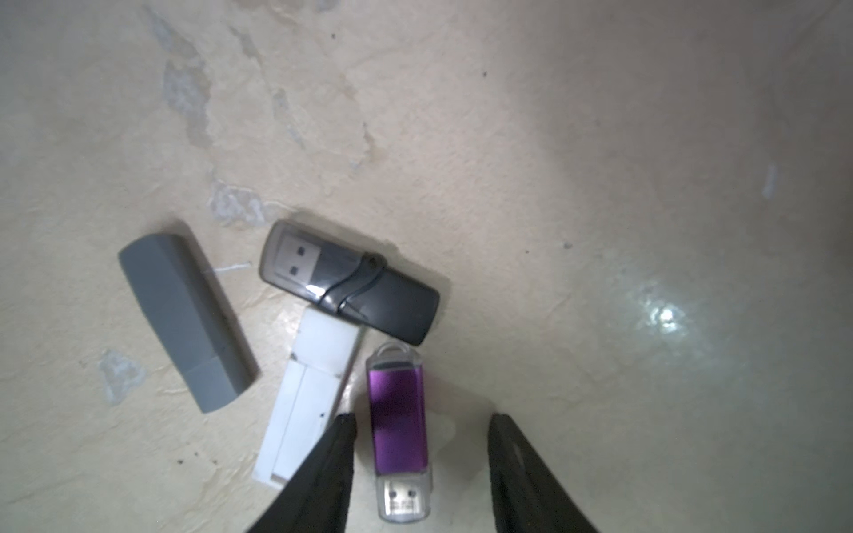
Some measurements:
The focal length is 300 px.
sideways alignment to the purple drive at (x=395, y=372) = Left by 0.9 centimetres.
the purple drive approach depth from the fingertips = 0.6 centimetres.
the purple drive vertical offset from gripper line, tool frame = Up by 1.8 centimetres.
